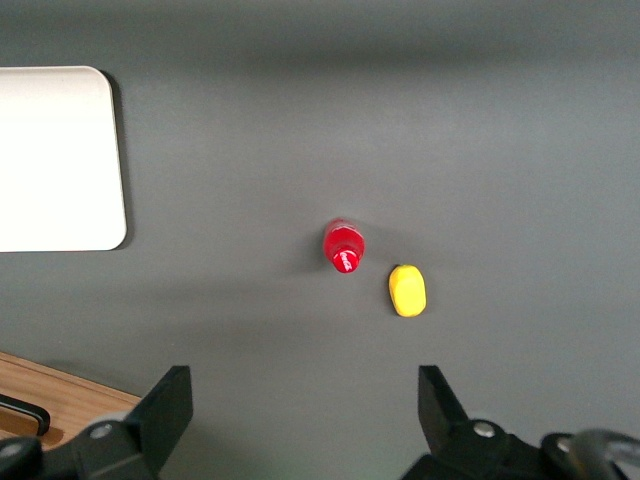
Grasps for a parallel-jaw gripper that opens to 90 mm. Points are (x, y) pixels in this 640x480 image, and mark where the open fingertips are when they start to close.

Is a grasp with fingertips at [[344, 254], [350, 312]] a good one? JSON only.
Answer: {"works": false, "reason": "finger_hits_object"}

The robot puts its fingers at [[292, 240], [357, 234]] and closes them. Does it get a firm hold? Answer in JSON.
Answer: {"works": false, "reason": "slips"}

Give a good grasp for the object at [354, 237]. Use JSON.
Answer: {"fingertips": [[312, 257], [376, 248]]}

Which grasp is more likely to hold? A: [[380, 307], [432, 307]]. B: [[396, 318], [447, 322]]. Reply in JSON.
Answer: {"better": "A", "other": "slips"}

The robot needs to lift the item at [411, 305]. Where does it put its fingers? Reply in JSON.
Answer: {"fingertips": [[382, 288], [428, 286]]}

